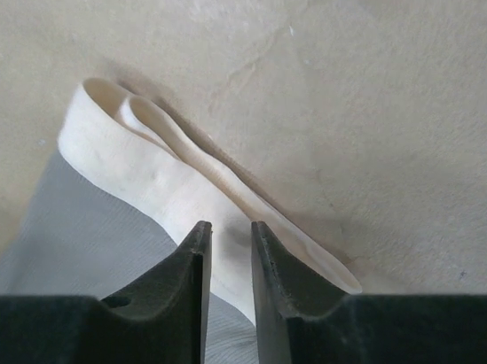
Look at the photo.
Distance of the grey cloth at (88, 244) from the lens? Reply in plain English. -> It's 20.8 centimeters away.
Camera view: the grey cloth left or right of the gripper? Reply in plain English. -> Left, that's it.
